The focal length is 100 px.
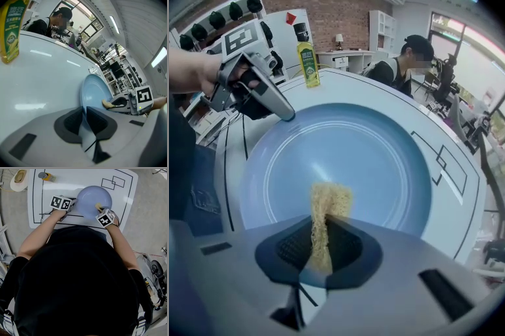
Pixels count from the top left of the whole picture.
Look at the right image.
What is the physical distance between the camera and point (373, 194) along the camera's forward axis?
5.24 inches

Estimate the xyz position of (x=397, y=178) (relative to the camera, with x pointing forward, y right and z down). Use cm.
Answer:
(13.9, 9.1, 1.6)

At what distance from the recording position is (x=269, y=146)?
0.449 ft

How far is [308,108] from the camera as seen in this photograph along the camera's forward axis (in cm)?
15.8

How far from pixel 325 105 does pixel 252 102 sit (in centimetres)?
14.4

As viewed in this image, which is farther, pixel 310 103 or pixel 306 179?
pixel 310 103

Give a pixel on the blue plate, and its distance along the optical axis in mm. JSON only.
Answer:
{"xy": [374, 151], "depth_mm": 156}

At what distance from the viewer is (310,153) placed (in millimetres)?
153

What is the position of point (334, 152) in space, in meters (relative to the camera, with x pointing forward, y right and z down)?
(0.156, -0.003, -0.025)

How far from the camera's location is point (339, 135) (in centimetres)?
16.3

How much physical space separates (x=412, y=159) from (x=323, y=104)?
17.3 cm

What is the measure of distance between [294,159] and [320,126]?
75 mm

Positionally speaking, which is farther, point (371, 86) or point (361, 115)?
point (371, 86)

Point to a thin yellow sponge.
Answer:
[330, 200]

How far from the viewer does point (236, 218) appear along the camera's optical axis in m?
0.11

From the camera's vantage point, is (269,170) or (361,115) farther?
(361,115)

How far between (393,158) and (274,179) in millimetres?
187

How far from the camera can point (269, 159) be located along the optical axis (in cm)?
13.6

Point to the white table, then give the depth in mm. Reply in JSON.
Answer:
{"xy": [350, 88], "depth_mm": 265}

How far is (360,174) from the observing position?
14.4cm
